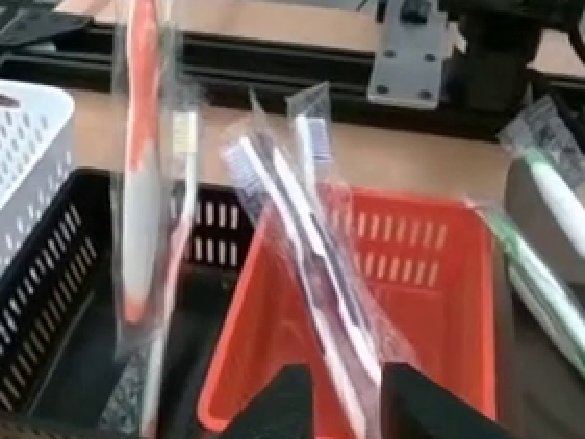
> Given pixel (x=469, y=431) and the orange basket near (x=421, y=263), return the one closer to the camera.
pixel (x=469, y=431)
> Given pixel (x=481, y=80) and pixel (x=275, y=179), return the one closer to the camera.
pixel (x=275, y=179)
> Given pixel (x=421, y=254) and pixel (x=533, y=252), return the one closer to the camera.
pixel (x=533, y=252)
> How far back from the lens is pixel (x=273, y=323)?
33.8 cm
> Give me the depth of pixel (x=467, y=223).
33.8 cm
